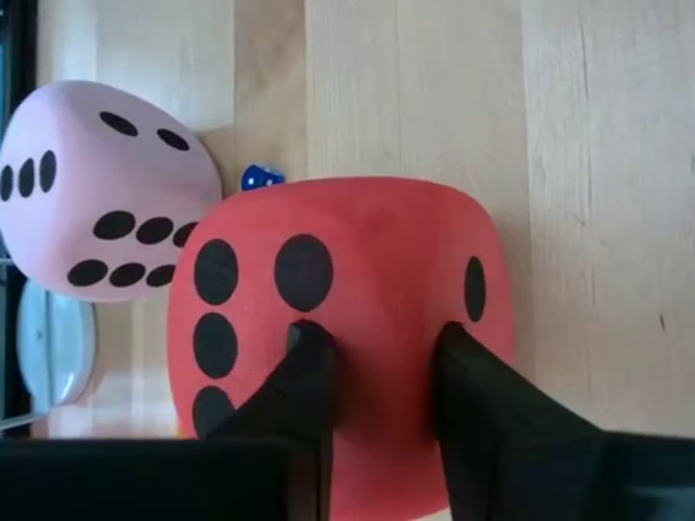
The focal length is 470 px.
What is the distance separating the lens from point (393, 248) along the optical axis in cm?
9.9

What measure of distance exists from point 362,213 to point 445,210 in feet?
0.071

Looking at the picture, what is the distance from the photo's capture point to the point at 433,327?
3.92 inches

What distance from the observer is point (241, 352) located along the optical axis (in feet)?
0.353

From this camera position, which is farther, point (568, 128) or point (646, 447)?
point (568, 128)

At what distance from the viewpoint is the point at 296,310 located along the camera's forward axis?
10.1 cm

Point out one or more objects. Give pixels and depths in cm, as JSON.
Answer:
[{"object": "red die", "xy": [378, 275], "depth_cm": 9.7}]

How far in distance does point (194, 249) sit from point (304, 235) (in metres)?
0.035

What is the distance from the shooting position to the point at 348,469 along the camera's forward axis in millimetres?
94

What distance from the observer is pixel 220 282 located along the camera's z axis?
0.113 metres

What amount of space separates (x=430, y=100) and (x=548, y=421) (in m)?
0.130

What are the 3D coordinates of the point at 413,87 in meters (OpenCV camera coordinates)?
(0.024, -0.063, 0.172)

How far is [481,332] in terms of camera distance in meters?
0.118

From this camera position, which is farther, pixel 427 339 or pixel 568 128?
pixel 568 128

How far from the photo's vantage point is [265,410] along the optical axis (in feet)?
0.214

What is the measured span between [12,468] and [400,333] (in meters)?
0.070

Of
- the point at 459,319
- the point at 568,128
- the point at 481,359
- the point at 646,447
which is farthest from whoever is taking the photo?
the point at 568,128

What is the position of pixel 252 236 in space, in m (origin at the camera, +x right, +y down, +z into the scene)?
(-0.022, -0.006, 0.109)
